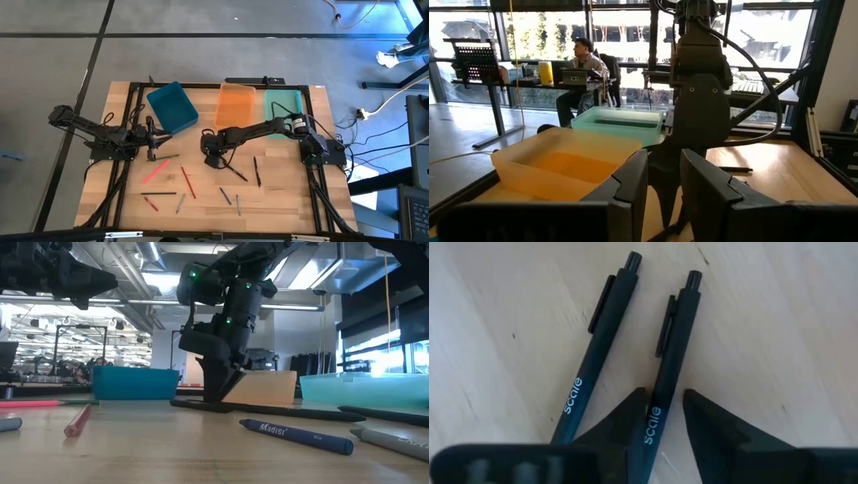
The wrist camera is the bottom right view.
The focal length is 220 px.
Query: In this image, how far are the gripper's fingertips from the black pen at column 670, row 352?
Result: 2.7 centimeters
